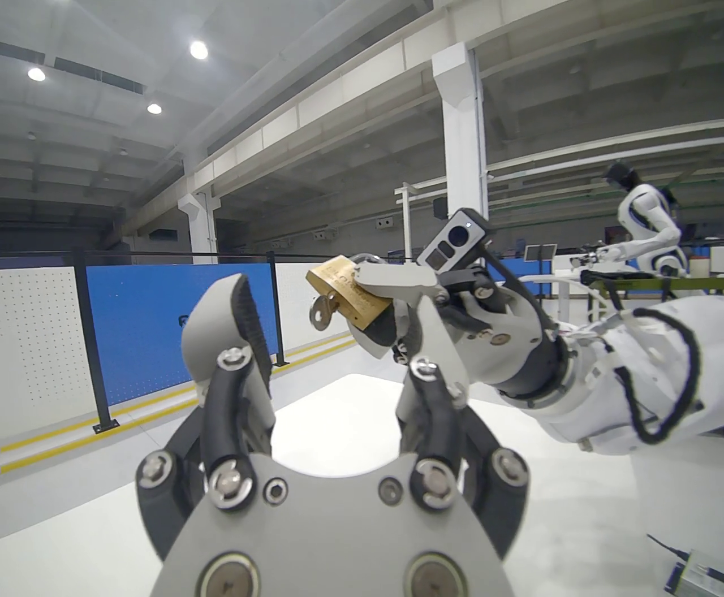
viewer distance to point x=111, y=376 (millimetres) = 1687
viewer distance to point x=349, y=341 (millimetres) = 3510
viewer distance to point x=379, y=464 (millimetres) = 413
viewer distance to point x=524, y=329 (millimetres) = 233
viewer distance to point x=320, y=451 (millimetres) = 454
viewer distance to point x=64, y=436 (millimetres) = 1474
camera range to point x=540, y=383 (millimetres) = 256
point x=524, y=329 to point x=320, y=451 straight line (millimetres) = 374
